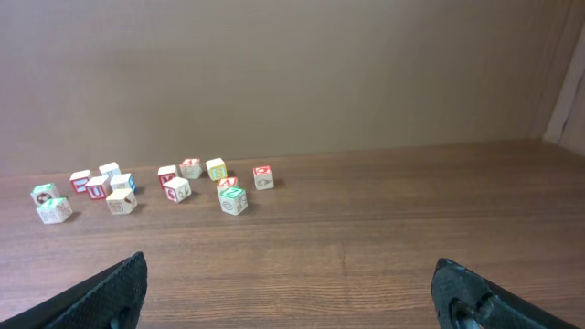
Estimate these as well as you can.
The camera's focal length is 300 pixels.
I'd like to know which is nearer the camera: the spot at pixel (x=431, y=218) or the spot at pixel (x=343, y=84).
the spot at pixel (x=431, y=218)

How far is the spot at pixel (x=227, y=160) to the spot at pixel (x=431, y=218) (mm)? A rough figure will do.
approx. 411 mm

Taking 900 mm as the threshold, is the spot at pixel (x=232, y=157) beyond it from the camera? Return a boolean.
false

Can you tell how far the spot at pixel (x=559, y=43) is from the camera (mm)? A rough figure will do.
approx. 535 mm

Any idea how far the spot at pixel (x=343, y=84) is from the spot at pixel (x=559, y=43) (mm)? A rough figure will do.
approx. 395 mm

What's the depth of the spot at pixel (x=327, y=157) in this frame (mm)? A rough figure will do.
approx. 608 mm

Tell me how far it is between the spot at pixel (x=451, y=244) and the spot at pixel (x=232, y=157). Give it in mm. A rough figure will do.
approx. 444 mm

